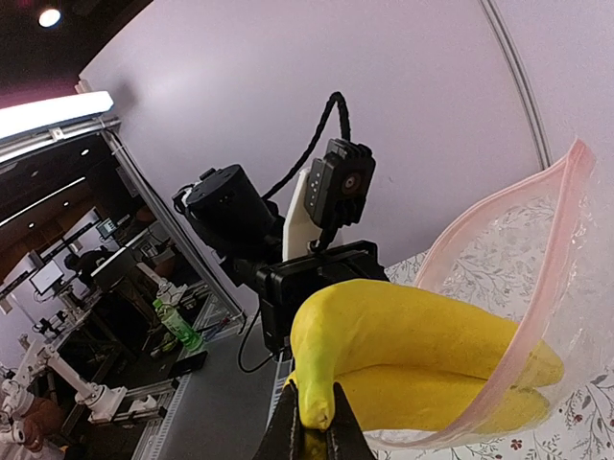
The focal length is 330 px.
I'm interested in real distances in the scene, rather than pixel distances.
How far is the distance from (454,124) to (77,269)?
13.225 ft

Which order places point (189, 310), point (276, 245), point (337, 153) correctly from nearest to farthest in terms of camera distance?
point (337, 153) < point (276, 245) < point (189, 310)

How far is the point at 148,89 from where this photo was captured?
74.6 cm

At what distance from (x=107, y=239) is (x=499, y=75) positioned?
443.0cm

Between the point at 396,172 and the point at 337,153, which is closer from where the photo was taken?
the point at 337,153

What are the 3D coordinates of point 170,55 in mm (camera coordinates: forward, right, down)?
(707, -354, -443)

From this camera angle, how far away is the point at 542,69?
56.1cm

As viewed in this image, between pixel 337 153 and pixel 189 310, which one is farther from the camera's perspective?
pixel 189 310

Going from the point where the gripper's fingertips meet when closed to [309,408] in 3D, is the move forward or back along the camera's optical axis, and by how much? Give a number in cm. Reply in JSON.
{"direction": "back", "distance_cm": 2.1}

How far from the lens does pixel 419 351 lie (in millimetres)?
113

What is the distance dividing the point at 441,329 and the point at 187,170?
0.83m

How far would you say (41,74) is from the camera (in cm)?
216.8

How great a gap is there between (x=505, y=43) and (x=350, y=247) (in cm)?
75.7

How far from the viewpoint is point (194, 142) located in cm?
80.0

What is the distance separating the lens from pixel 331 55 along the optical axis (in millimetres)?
694

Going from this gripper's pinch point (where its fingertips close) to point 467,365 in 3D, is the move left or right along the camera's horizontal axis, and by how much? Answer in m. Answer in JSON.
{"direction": "right", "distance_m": 0.065}

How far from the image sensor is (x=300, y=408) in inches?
2.96

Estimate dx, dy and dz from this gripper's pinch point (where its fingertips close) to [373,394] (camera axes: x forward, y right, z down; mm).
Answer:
(12, 22, 8)

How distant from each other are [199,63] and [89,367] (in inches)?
140.64

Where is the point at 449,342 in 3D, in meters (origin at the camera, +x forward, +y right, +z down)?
(0.115, 0.056, 0.045)

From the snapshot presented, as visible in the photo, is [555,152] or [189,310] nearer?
[555,152]

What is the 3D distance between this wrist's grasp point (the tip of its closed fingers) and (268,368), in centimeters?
72.0

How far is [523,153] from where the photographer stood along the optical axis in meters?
0.75

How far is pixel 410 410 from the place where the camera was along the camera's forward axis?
110mm

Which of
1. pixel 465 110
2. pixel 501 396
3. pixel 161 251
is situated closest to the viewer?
pixel 501 396

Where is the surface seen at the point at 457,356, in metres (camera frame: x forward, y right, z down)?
(0.116, 0.060, 0.052)

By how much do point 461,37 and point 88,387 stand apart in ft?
4.98
